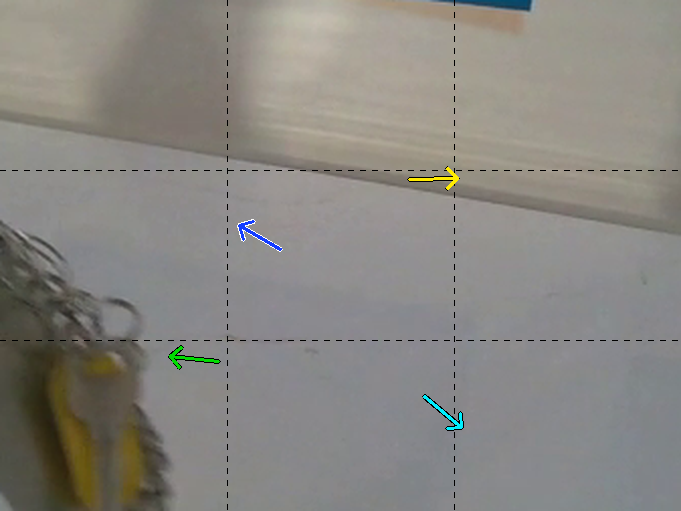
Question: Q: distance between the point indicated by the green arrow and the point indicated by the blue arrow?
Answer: 152 mm.

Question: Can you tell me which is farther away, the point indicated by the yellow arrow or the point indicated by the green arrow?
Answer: The point indicated by the yellow arrow.

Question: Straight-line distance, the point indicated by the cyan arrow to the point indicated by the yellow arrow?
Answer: 295 mm.

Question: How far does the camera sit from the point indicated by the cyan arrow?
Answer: 355 mm.

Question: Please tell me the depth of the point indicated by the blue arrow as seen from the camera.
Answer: 525 mm.

